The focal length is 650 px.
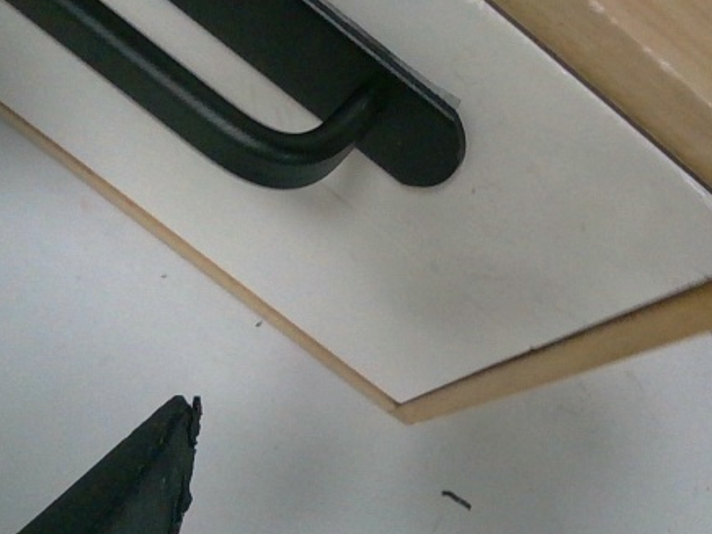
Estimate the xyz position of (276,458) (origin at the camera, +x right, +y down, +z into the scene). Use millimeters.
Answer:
(-32, 79, 271)

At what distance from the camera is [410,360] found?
9.37 inches

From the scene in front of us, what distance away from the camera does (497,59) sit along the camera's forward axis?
0.118 metres

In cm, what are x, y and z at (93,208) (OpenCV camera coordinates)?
(-11.2, -2.5, 28.1)

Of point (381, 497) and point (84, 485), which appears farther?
point (381, 497)

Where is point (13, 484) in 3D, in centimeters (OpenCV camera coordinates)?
(-12.2, 7.7, 23.6)

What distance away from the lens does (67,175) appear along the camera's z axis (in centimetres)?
28.2

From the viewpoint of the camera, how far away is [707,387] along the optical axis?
0.367m

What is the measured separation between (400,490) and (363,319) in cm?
9.5

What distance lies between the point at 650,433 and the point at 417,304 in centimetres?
21.0

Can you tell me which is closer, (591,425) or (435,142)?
(435,142)

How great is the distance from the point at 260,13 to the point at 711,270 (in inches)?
4.22

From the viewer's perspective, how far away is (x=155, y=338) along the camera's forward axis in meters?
0.271

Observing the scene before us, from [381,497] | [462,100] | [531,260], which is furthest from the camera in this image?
[381,497]

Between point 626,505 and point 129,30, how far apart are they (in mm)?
313

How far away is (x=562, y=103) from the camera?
0.118 m

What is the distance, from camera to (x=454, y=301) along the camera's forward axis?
190 millimetres

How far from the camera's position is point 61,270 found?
268 millimetres

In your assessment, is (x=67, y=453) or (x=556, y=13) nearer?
(x=556, y=13)

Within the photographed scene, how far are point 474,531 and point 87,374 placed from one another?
0.178 meters

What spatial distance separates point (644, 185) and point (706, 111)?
20mm

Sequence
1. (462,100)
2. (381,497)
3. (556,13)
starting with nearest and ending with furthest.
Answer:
1. (556,13)
2. (462,100)
3. (381,497)

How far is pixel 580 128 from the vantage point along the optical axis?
0.119 meters
